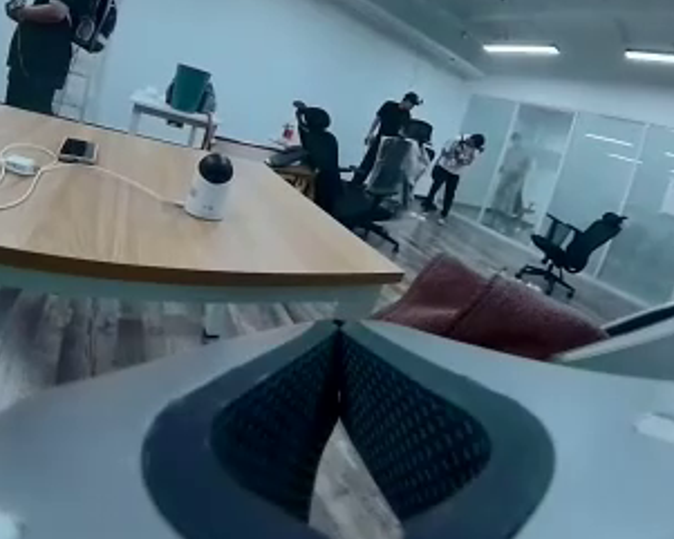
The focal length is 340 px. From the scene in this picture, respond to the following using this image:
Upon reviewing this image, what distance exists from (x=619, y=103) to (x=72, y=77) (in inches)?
289.69

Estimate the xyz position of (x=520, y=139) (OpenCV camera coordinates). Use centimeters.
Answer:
(314.1, -202.1, 499.1)

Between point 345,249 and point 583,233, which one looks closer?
point 345,249

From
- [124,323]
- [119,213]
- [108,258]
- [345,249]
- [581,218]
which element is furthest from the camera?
[581,218]

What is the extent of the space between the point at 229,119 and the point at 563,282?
4.44m

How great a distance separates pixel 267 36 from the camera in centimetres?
360.7

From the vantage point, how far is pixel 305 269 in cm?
53.0

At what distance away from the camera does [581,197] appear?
4360mm

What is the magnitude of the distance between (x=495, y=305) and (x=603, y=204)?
5.50m

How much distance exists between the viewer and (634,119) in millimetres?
3596

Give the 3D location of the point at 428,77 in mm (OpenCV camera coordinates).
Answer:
(1663, -3290, 5131)

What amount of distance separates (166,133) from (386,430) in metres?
4.46

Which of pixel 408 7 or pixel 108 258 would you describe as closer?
pixel 108 258

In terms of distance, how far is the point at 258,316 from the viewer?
1.64m

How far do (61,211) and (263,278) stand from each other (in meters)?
0.30

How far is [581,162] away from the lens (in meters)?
4.30

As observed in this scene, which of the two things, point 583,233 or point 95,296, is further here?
point 583,233

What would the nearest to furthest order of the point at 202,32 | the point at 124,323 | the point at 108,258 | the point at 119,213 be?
the point at 108,258 → the point at 119,213 → the point at 124,323 → the point at 202,32

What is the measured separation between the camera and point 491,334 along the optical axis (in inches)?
6.46

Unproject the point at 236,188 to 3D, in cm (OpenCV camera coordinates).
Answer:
(-24.7, -18.8, 79.0)

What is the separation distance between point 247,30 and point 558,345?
463.6cm

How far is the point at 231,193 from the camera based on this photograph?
2.463 ft

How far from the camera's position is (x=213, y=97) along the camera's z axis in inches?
82.08
